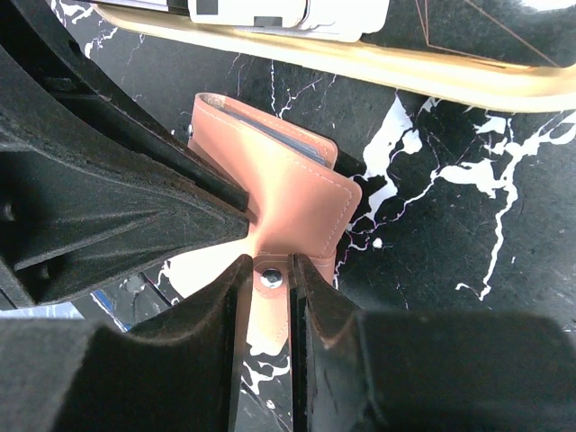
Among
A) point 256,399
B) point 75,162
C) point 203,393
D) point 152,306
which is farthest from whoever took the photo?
point 152,306

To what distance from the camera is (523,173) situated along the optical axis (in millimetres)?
111

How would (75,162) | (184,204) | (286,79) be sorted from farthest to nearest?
(286,79) > (184,204) > (75,162)

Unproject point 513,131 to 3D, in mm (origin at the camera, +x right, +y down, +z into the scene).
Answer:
(70, -27, 109)

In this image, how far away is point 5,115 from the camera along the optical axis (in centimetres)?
7.2

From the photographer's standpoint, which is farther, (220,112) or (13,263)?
(220,112)

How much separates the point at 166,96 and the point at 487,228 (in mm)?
159

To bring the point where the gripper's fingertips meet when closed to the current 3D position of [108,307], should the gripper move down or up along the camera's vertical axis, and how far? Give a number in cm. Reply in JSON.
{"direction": "down", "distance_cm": 5.8}

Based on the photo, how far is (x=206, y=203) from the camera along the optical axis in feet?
0.411

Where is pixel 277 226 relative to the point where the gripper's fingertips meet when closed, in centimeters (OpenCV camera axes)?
(0.3, -1.4, 0.1)

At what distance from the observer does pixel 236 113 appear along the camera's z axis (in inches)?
5.97

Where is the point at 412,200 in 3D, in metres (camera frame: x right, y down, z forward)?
(0.047, -0.007, 0.133)

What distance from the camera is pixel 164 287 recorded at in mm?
243

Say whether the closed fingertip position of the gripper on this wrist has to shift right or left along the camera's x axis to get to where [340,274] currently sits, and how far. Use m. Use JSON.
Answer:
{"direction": "right", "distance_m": 0.032}

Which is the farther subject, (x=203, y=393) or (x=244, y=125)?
(x=244, y=125)

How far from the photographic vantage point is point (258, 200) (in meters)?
0.150

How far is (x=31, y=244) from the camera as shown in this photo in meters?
0.103

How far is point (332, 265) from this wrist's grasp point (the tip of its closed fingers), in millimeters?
28

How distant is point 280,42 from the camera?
0.340 ft

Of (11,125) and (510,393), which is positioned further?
(11,125)

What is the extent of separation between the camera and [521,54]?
0.091 m

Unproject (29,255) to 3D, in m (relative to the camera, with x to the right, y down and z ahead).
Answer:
(-0.076, 0.010, 0.102)

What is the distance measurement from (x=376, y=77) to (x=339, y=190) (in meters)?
0.057

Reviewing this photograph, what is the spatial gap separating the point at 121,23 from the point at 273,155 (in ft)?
0.225

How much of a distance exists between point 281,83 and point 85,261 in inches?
3.98

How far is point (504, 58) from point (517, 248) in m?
0.063

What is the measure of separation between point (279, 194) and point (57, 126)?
8.1 centimetres
